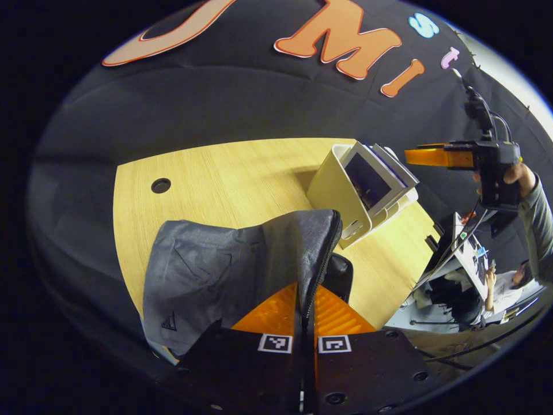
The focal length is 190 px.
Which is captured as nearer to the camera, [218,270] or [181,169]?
[218,270]

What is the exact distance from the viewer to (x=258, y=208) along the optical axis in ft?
1.543

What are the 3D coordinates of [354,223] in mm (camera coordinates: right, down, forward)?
(185, 44, 409)

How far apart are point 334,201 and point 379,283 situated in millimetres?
306

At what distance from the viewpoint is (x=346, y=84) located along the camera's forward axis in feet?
1.548

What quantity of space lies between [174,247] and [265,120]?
1.644ft

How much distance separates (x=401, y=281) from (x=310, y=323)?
571mm

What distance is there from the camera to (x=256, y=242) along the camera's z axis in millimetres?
364

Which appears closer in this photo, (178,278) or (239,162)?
(178,278)

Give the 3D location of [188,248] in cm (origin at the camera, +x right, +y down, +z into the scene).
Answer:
(-17.4, 8.9, 32.5)

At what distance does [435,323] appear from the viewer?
0.933 m

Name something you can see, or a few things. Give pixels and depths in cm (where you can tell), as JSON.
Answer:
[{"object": "seated person", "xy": [504, 285]}, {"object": "grey schoolbag", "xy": [211, 271], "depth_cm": 31.2}]

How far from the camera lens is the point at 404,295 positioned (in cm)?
42.1

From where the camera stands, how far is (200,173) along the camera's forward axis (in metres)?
0.485

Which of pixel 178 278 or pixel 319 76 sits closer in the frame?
pixel 178 278

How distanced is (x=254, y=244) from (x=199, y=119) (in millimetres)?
402

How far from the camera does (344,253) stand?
1.501 feet

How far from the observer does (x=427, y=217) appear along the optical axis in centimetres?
74.9
